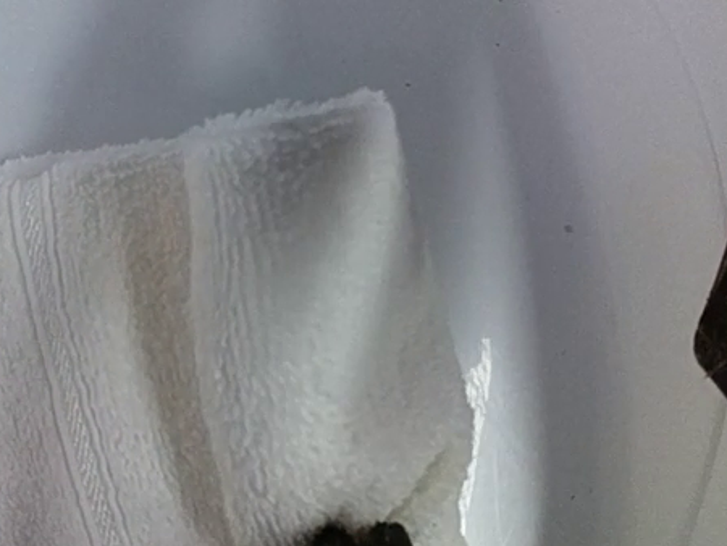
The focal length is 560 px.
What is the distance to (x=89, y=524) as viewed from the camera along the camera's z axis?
0.09 m

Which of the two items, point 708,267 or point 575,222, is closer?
point 575,222

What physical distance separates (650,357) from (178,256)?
0.474 ft

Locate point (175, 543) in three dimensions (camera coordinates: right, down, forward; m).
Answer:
(-0.035, 0.051, 0.092)

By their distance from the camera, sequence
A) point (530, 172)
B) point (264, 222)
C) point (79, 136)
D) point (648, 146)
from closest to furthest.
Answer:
point (264, 222) → point (79, 136) → point (530, 172) → point (648, 146)

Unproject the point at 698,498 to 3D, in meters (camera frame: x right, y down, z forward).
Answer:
(0.123, 0.083, 0.167)

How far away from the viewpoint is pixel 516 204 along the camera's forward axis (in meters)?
0.15

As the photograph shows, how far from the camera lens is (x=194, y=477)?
0.09m

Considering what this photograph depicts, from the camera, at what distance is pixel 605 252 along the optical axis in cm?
15.7

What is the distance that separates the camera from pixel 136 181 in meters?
0.10

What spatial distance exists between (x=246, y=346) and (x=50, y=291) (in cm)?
3.9

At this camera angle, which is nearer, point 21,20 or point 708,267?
point 21,20

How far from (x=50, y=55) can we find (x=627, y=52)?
18.3 cm

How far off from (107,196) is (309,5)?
72 mm

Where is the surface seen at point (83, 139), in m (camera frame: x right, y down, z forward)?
(-0.059, -0.028, 0.104)

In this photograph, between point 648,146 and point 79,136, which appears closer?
point 79,136

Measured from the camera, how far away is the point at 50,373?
87 millimetres

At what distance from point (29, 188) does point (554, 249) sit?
0.13 m

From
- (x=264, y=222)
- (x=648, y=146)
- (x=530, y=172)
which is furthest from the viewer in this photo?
(x=648, y=146)

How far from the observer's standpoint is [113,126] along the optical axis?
10.8 centimetres

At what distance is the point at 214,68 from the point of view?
0.12 m

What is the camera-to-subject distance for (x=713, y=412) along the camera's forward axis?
6.80 inches

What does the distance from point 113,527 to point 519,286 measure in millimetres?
112
